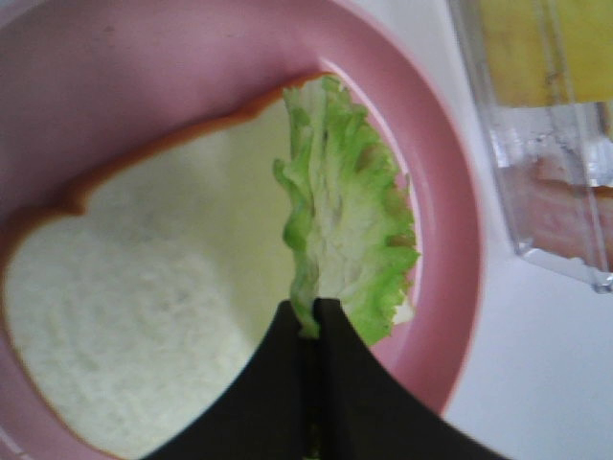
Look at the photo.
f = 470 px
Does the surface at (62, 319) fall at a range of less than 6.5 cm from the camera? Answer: nope
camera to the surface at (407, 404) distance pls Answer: The depth is 7 cm.
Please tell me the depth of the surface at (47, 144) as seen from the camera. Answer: Estimated at 14 cm.
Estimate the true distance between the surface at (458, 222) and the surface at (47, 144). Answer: It comes to 16 cm.
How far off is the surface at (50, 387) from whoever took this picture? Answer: Close to 14 cm.
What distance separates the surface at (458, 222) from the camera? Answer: About 21 cm from the camera.
